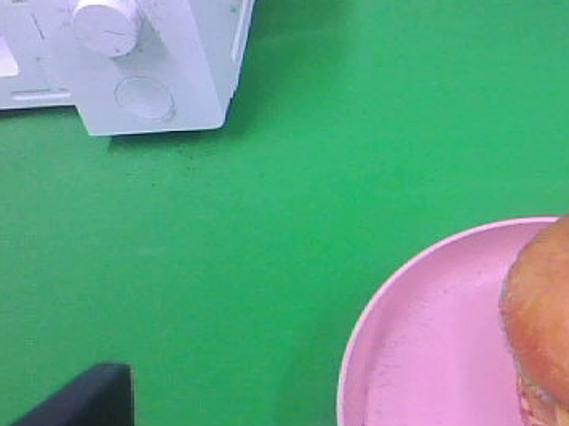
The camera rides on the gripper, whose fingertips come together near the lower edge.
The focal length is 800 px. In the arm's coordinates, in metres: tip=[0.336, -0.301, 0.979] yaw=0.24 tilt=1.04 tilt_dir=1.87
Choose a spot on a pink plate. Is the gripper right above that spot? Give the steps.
Pink plate: pixel (393, 422)
Going straight down, the gripper lands: below the picture
Gap right in the picture ≈ -0.008 m
Gap up in the picture ≈ 0.108 m
Picture right, in the arm's axes = (cos(yaw), sin(yaw)) = (cos(0.24), sin(0.24)) = (0.971, 0.238)
Picture up, in the arm's axes = (-sin(yaw), cos(yaw)) = (-0.238, 0.971)
Move = gap right × picture right + gap up × picture up = -0.008 × (0.971, 0.238) + 0.108 × (-0.238, 0.971) = (-0.033, 0.103) m
Goal = tip + move = (0.336, -0.301) + (-0.033, 0.103) = (0.303, -0.198) m
Length of the move = √((-0.033)² + 0.103²) = 0.108 m
Lined up (within 0.02 m)? 0.108 ≥ 0.02, so no
